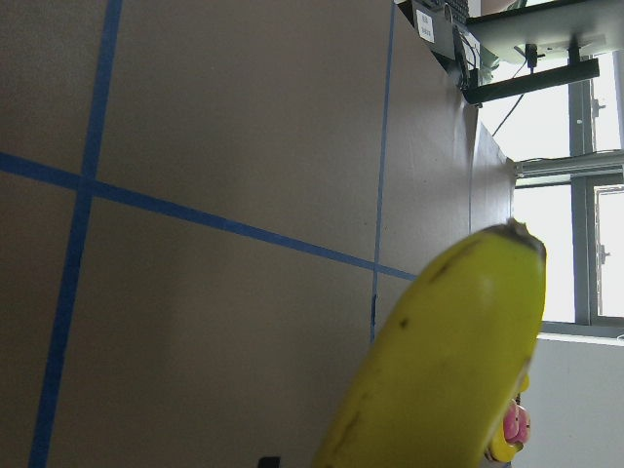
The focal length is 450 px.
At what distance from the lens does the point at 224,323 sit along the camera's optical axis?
0.376 meters

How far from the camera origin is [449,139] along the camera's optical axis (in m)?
0.847

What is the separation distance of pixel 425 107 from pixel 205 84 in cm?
48.2

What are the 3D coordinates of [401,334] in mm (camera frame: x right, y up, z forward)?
(29, -32, 146)

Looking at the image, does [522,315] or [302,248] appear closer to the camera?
[522,315]

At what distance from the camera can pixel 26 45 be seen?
0.850 ft

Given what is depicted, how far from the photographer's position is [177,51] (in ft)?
1.134

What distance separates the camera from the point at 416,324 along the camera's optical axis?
14.5cm

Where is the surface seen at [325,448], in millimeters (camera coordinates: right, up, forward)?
(4, -64, 136)

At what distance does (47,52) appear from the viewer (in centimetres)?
26.8

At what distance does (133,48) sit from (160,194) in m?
0.103

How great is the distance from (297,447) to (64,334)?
0.887ft

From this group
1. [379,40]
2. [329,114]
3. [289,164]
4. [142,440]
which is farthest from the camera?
[379,40]

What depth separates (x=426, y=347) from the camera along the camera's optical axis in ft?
0.459

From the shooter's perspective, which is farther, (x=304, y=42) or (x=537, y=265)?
(x=304, y=42)

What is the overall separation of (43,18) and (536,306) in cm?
30.3

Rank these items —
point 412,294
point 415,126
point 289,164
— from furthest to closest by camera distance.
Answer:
point 415,126, point 289,164, point 412,294

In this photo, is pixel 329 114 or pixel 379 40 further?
pixel 379 40

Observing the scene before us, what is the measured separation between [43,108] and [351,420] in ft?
0.821

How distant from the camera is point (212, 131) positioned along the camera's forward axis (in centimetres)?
37.2

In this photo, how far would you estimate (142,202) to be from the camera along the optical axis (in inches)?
12.50

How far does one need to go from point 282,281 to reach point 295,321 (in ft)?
0.151

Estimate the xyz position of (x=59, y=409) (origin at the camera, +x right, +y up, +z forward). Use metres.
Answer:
(-0.150, -0.103, 0.268)
